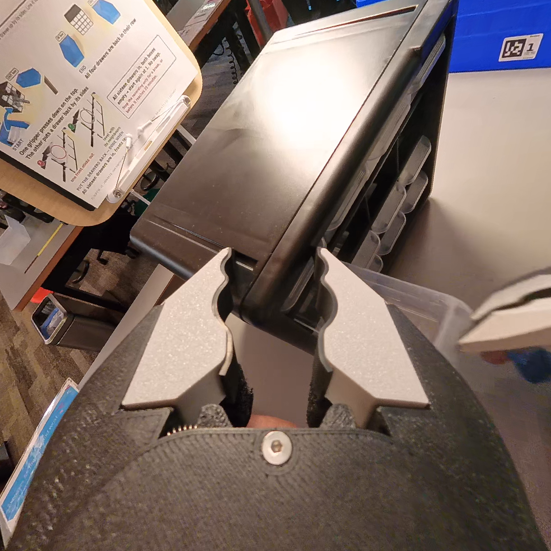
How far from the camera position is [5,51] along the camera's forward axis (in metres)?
0.293

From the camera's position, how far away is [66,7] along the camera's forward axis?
0.314m

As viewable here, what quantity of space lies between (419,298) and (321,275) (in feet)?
0.237

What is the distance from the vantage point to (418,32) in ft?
0.530

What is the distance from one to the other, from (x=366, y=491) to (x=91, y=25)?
0.528 m

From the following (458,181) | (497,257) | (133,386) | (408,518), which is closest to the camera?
(408,518)

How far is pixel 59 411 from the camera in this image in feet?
1.542

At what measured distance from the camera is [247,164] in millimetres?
181

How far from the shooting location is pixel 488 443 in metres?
0.054

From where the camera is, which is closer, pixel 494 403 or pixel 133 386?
pixel 133 386

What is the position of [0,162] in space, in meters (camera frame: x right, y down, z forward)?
(-0.339, -0.139, 0.311)

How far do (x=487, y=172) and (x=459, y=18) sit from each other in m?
0.224

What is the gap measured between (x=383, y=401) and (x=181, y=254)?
0.153 metres

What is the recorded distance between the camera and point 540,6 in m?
0.303

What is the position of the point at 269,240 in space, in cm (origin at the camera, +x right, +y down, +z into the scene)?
(-0.4, -2.0, 14.4)

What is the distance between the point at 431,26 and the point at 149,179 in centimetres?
235.8

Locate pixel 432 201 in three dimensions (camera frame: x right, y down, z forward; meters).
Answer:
(0.211, -0.099, 0.339)

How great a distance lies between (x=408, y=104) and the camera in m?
0.178

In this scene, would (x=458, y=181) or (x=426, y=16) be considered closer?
(x=426, y=16)

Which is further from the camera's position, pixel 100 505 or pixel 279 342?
pixel 279 342

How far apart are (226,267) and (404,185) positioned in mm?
223

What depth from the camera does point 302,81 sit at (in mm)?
194

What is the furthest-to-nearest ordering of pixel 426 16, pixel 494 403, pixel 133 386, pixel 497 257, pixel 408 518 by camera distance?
pixel 497 257, pixel 494 403, pixel 426 16, pixel 133 386, pixel 408 518
